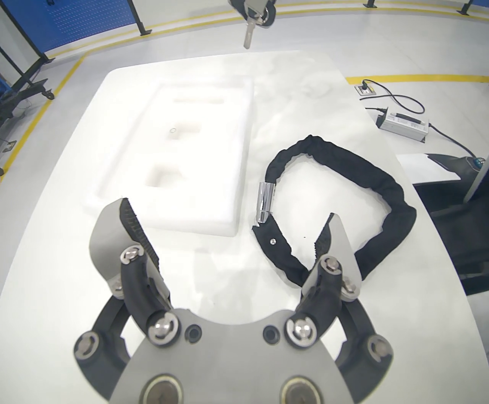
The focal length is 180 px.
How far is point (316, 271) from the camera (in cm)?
8.4
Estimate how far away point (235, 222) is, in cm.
23.2
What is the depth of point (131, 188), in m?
0.24
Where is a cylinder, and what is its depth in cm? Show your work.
Pixel: (266, 200)
Edge pixels: (261, 223), (268, 182)
Size in pixels = sqrt((268 - 261)^2 + (223 - 182)^2) = 42 px
Actual size ≈ 5.1 cm
Distance = focal length * actual size / size in pixels = 180 * 5.1 / 42 = 21.9 cm
